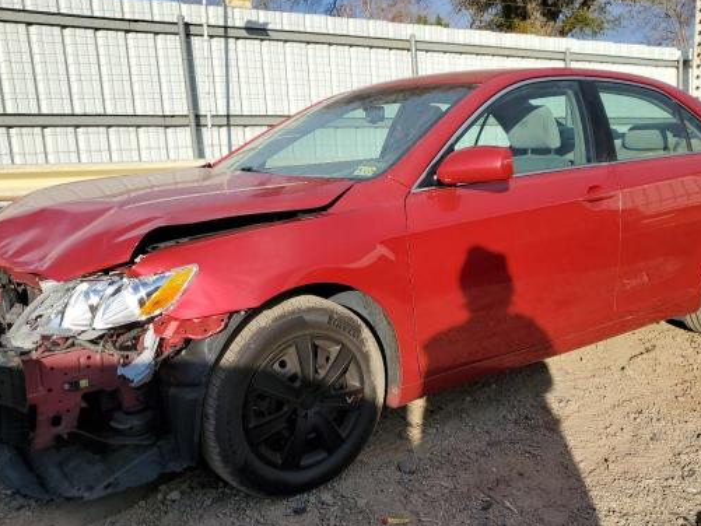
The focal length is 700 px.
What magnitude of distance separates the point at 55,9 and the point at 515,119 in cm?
670

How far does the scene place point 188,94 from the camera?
30.1 ft

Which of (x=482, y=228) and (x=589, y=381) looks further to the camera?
(x=589, y=381)

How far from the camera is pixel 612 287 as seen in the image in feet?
11.7

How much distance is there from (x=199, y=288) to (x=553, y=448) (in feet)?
5.88

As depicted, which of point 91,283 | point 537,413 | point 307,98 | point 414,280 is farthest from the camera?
point 307,98

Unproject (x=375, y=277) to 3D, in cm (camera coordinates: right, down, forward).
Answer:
(10, 6, 280)

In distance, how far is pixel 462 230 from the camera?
9.84ft

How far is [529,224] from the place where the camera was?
320 cm

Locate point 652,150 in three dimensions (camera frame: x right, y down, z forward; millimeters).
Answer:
(1692, -630, 3872)

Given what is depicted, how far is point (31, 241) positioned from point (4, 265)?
14 centimetres

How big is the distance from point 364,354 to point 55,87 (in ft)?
22.8

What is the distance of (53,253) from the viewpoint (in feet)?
8.15

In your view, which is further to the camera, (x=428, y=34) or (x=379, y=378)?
(x=428, y=34)

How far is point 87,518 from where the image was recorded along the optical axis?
107 inches

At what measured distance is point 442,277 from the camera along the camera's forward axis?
9.73 ft

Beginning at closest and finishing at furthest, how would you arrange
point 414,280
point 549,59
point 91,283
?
point 91,283, point 414,280, point 549,59

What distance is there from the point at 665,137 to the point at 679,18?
3863 cm

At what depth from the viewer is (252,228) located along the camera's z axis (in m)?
2.57

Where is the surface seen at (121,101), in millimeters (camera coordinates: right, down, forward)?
(-2832, -1993, 8779)

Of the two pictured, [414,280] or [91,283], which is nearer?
[91,283]

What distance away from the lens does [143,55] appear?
29.1 feet

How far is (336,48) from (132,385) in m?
8.79
